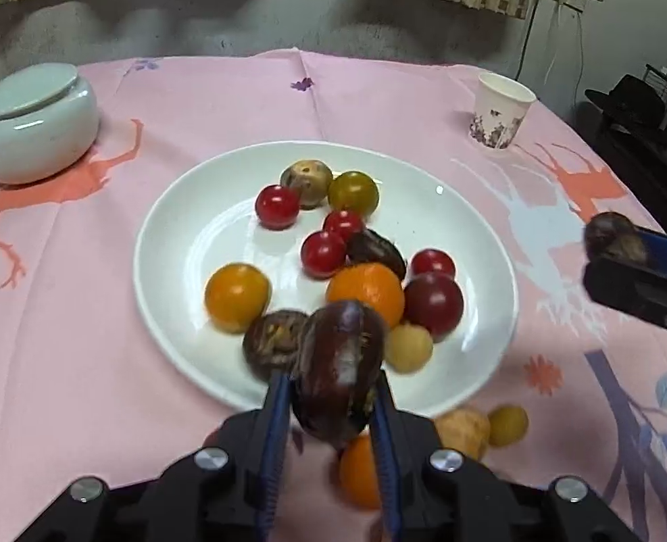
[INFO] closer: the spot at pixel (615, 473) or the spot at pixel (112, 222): The spot at pixel (615, 473).
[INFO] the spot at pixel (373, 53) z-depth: 100.3 cm.
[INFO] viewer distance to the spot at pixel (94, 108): 33.8 cm.
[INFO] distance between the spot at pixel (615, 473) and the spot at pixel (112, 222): 41.5 cm.
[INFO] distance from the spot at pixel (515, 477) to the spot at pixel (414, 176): 25.0 cm.
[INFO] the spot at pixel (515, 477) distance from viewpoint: 20.9 cm.
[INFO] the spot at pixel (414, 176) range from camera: 34.8 cm.
